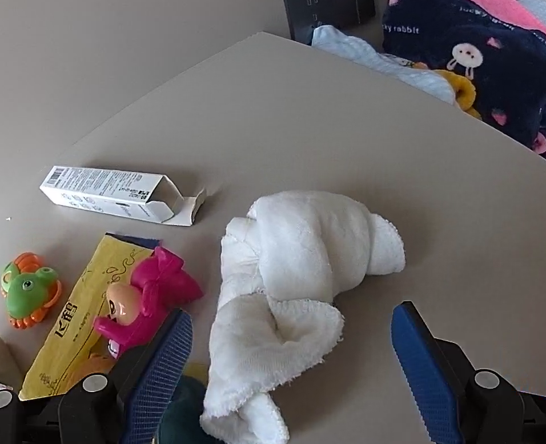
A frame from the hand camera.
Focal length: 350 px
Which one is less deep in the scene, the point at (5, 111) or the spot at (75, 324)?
spot at (75, 324)
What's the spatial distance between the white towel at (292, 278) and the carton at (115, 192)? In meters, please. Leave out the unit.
0.157
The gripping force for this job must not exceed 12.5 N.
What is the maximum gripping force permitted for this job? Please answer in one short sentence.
The maximum permitted gripping force is 12.5 N.
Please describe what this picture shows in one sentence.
A crumpled white cloth lies on a greyish surface between the fingers of a gripper, with small colourful toys and boxes to the left and patterned fabric in the background.
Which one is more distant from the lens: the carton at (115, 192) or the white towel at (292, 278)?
carton
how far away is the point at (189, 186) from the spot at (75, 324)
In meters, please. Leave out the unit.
0.129
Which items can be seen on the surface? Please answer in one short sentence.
There are a white cloth, a white carton, a yellow packet, a bright pink object, a green and orange toy, a pale blue cloth and a dark blue patterned fabric item.
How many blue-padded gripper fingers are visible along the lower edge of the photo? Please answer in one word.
Two
